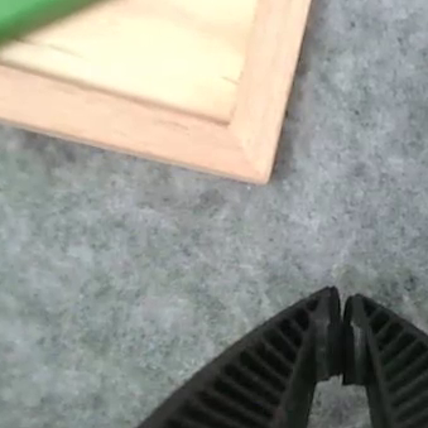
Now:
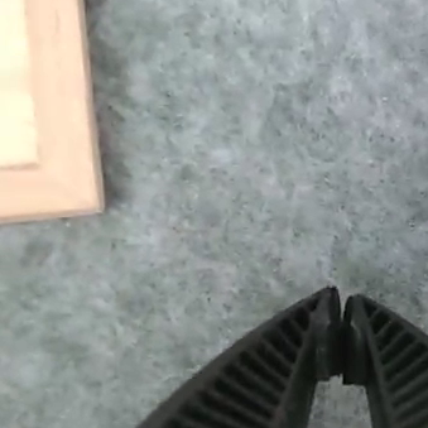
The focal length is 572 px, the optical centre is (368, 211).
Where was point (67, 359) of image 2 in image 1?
[206, 312]
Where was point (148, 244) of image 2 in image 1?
[307, 226]
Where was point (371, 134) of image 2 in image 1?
out of view
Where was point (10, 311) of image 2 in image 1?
[171, 251]
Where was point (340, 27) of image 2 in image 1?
out of view
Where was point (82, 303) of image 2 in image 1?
[235, 264]
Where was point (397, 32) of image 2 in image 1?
out of view
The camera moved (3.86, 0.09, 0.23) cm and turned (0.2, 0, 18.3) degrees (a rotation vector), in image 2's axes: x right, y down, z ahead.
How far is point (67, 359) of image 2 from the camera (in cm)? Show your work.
Match in image 1: (206, 312)
Lens distortion: small
With the camera's turn undone = (206, 312) rotated by (-0.2, 0, -18.3) degrees = (246, 360)
Disparity in x = 246 - 67 = 179 px
Pixels from centre = 246 - 368 = -122 px
Depth = (focal length * move right - pixels from centre * move ahead) / disparity = (572 * 3.86 - (-122) * 0.23) / 179 = (2207.92 - (-28.06)) / 179 = 2235.98 / 179 = 12.5 cm
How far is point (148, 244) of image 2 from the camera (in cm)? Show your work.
Match in image 1: (307, 226)
Lens distortion: small
With the camera's turn undone = (307, 226) rotated by (-0.2, 0, -18.3) degrees = (315, 246)
Disparity in x = 315 - 148 = 167 px
Pixels from centre = 315 - 368 = -53 px
Depth = (focal length * move right - pixels from centre * move ahead) / disparity = (572 * 3.86 - (-53) * 0.23) / 167 = (2207.92 - (-12.19)) / 167 = 2220.11 / 167 = 13.3 cm
